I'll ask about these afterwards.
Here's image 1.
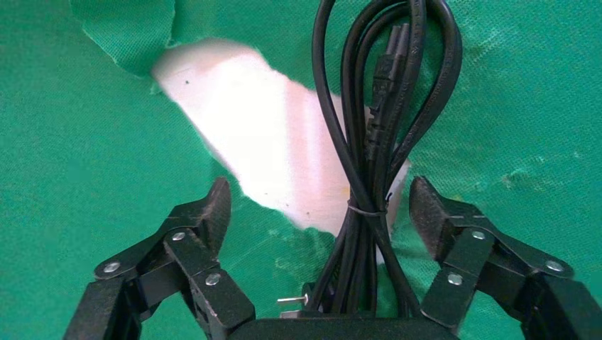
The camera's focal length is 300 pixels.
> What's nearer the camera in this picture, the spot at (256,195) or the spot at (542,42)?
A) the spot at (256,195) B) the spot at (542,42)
B
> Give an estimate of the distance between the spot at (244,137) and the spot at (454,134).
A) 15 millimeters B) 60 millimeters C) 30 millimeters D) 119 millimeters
D
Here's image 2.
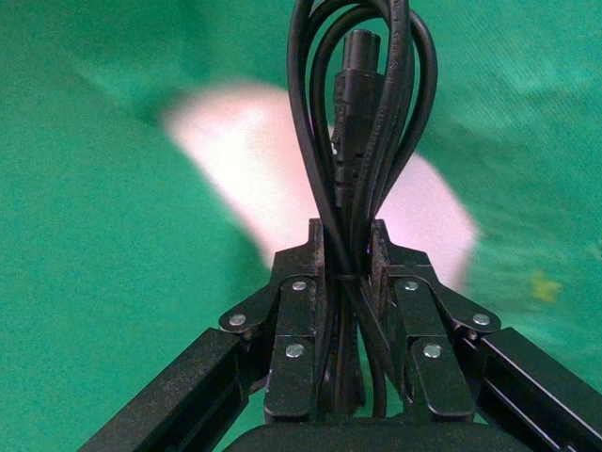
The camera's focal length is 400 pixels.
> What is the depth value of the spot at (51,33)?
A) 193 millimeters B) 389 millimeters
A
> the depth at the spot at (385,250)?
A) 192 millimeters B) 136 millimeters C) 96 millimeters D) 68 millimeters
B
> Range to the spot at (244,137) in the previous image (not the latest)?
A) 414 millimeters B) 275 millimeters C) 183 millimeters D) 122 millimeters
C
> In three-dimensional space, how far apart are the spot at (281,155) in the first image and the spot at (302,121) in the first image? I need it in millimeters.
24 millimeters
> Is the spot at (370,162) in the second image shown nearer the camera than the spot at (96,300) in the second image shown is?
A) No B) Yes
B
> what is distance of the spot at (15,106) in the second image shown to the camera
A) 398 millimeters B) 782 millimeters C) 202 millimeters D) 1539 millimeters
C
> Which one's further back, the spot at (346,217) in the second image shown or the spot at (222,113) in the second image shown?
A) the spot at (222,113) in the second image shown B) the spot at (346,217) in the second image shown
A
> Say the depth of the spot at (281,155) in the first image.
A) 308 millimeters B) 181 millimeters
B
